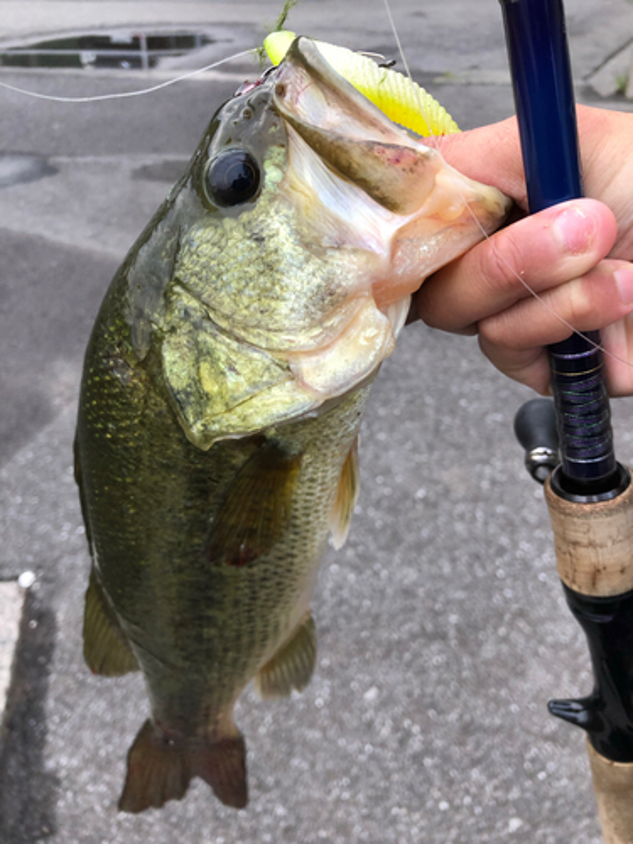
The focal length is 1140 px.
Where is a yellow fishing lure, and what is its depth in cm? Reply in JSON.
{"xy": [377, 86], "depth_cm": 40.4}
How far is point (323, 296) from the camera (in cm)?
41.7
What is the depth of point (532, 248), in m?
0.412
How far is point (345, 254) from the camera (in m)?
0.410
